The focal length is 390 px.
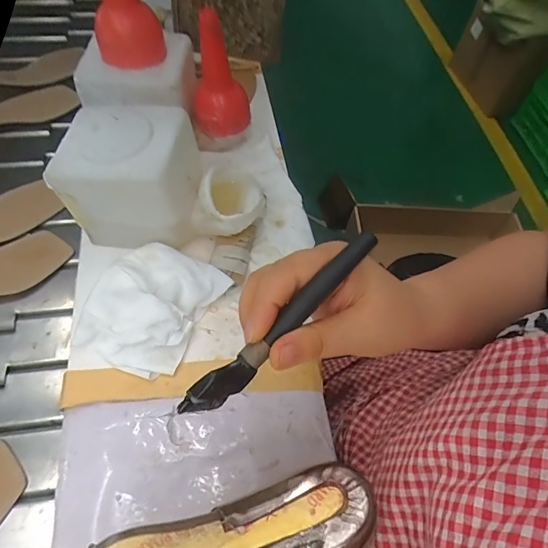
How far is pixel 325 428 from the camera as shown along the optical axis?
38.1cm

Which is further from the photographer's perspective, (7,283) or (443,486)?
(7,283)

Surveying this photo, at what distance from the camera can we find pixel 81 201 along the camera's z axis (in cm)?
38.3

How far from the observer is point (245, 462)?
35.4cm

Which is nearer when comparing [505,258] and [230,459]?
[505,258]

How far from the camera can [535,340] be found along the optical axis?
0.239m

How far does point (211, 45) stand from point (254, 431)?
399 mm

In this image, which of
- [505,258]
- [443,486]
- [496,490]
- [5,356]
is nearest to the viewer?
[496,490]

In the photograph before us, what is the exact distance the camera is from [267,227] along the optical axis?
18.56 inches

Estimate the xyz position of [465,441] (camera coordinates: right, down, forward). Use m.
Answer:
(0.112, 0.098, 0.231)

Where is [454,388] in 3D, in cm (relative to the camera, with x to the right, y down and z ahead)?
(12.4, 7.8, 26.8)

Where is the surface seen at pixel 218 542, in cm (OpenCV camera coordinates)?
(-3.1, 14.9, 21.8)

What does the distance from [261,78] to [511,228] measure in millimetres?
607

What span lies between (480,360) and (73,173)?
14.53 inches

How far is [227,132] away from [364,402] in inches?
13.99

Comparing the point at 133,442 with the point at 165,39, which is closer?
the point at 133,442

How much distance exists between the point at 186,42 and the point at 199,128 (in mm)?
95

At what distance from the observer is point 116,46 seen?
0.421 metres

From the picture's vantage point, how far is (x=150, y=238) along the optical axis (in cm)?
41.9

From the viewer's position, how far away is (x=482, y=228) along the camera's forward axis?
815mm

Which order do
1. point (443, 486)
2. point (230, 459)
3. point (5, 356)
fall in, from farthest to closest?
point (5, 356)
point (230, 459)
point (443, 486)

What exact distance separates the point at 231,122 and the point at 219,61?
0.068 meters

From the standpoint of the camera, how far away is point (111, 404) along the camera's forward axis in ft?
1.193
